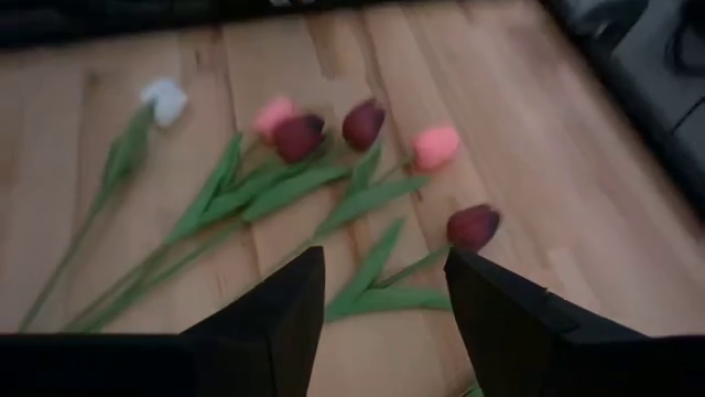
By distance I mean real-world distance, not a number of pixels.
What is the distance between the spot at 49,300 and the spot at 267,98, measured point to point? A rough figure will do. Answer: 23cm
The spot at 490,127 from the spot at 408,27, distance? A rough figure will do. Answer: 15cm
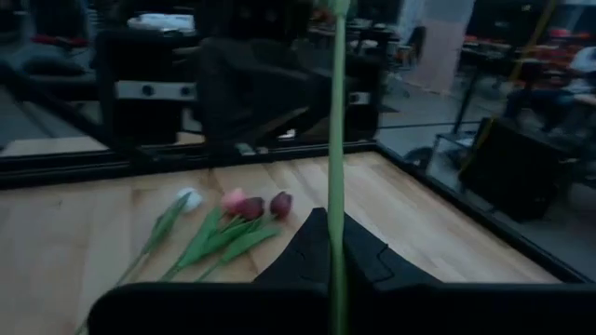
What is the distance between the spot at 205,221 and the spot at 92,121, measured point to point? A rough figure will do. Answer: 24cm
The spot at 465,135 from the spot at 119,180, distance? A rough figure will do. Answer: 330cm
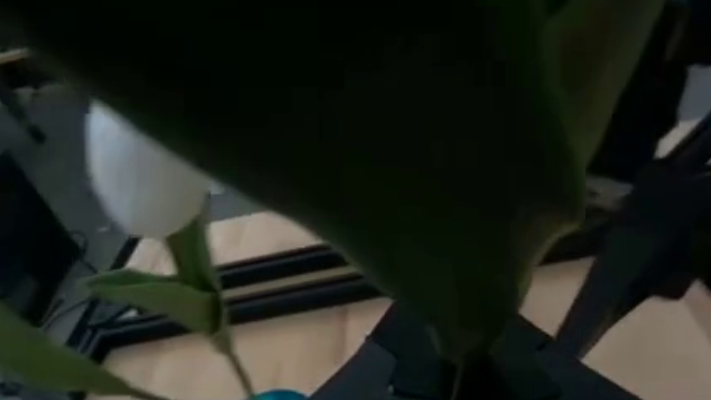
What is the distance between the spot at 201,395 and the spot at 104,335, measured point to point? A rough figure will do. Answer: 14cm
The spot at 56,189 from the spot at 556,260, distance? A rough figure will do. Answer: 297cm
